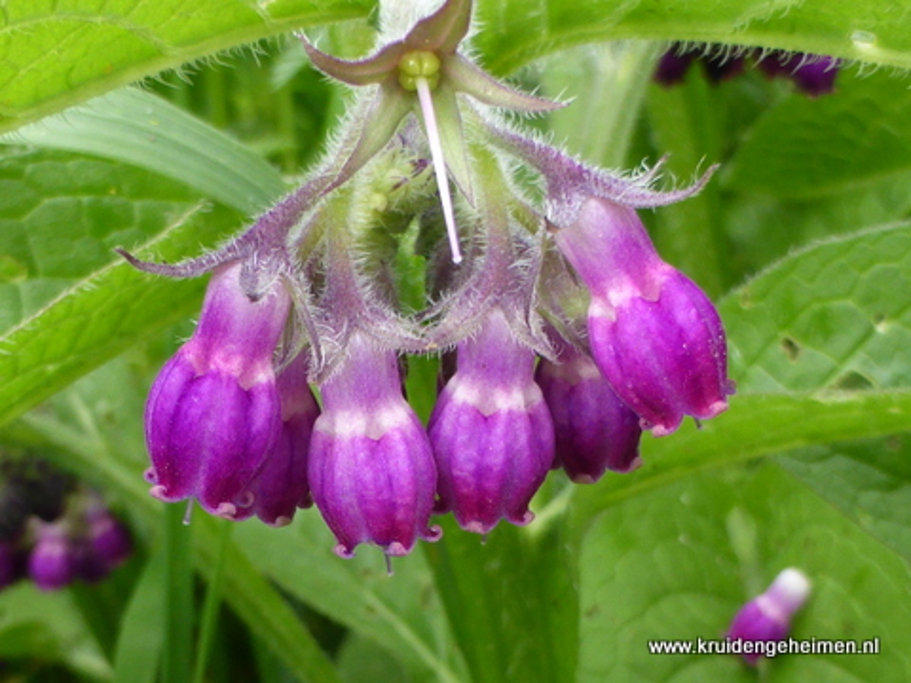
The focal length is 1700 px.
[request] Set the gripper width for the drooping flower bell @ column 219, row 399: how wide is it? Reply in plain English.
[reply] For the drooping flower bell @ column 219, row 399, the width is 0.8 centimeters.
[request] Next: overall length of the white thin stick @ column 439, row 166. Reply in plain English.
[reply] Measured end to end, the white thin stick @ column 439, row 166 is approximately 1.2 centimeters.
[request] Please report the distance between the lens and the white thin stick @ column 439, row 166. Reply in plain English.
[reply] The white thin stick @ column 439, row 166 appears at a camera distance of 10.7 centimeters.
[request] Next: overall length of the drooping flower bell @ column 219, row 399. Reply in plain English.
[reply] The physical length of the drooping flower bell @ column 219, row 399 comes to roughly 1.5 centimeters.
